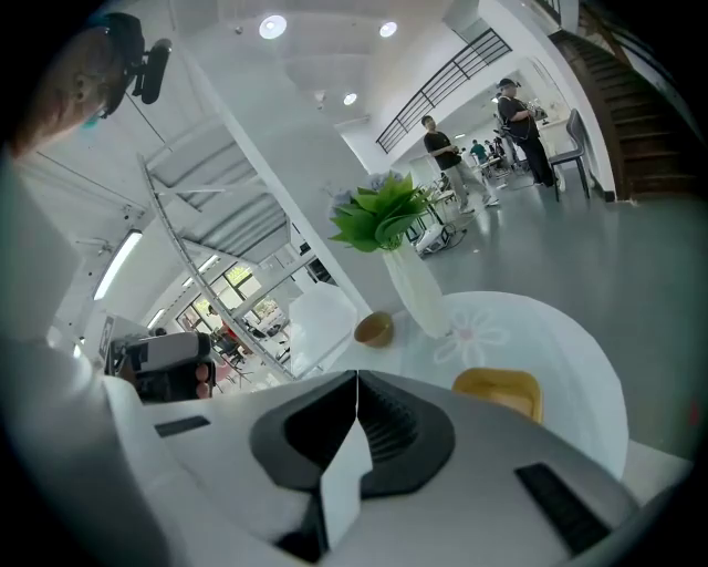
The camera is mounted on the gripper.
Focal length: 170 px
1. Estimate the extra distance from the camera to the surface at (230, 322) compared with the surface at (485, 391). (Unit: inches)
About 14.9 in further away.
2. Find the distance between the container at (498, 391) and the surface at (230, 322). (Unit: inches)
31.1 in
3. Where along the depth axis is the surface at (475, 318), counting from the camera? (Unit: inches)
Around 11.9 in.
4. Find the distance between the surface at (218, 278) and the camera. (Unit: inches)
That's 169.7 in.
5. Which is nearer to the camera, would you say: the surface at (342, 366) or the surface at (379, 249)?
I'd say the surface at (379, 249).
